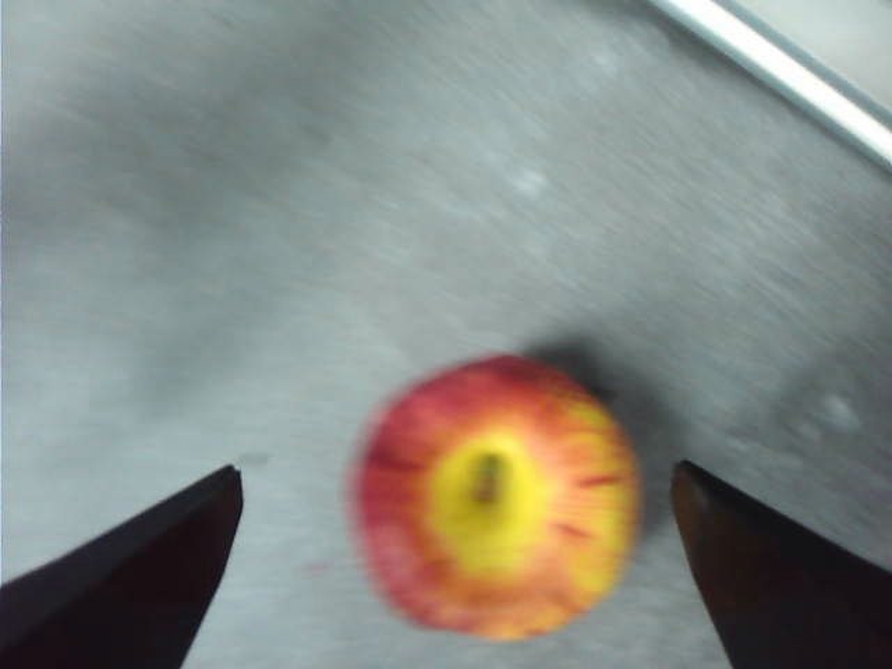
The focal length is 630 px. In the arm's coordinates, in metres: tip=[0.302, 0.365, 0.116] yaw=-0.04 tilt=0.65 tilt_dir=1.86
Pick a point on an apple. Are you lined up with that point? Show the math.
Apple: at (494, 495)
Going straight down, the gripper lands at: (482, 484)
Error right in the image ~ 0.003 m
Error up in the image ~ -0.003 m
Image right, in the arm's axes = (cos(yaw), sin(yaw)) = (cos(-0.04), sin(-0.04)) = (0.999, -0.040)
Image up, in the arm's axes = (-sin(yaw), cos(yaw)) = (0.040, 0.999)
Move = error right * image right + error up * image up = 0.003 * (0.999, -0.040) + (-0.003) * (0.040, 0.999) = (0.003, -0.003) m
New position = tip + move = (0.302, 0.365) + (0.003, -0.003) = (0.305, 0.362) m
Distance to move = sqrt(0.003**2 + (-0.003)**2) = 0.004 m
Lined up (within 0.02 m)? 0.004 < 0.02, so yes
